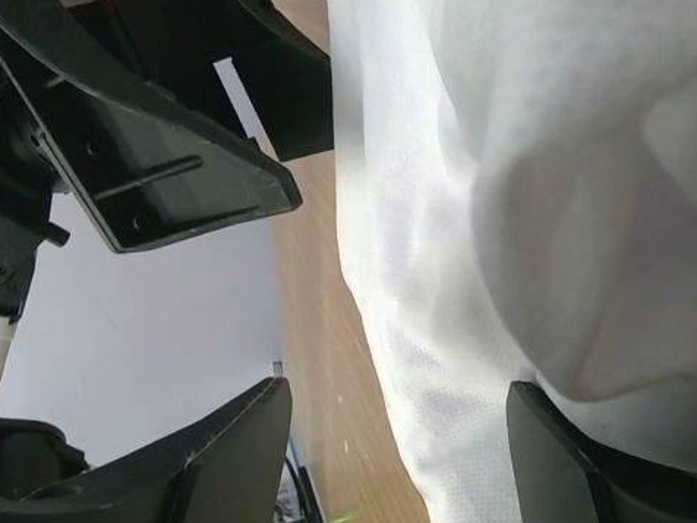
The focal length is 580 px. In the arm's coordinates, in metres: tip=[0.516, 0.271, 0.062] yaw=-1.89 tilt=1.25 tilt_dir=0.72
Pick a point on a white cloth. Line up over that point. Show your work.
White cloth: at (604, 170)
Spot straight below the gripper: (464, 377)
Error right in the picture ≈ 0.043 m
Error up in the picture ≈ 0.059 m
Picture right, in the arm's axes = (cos(yaw), sin(yaw)) = (cos(-1.89), sin(-1.89)) = (-0.314, -0.949)
Picture up, in the arm's axes = (-sin(yaw), cos(yaw)) = (0.949, -0.314)
Move = error right · picture right + error up · picture up = 0.043 · (-0.314, -0.949) + 0.059 · (0.949, -0.314) = (0.042, -0.059) m
Goal = tip + move = (0.516, 0.271) + (0.042, -0.059) = (0.558, 0.212) m
Distance to move = √(0.042² + (-0.059)²) = 0.072 m
Lined up before moving (within 0.02 m)? 0.072 ≥ 0.02, so no
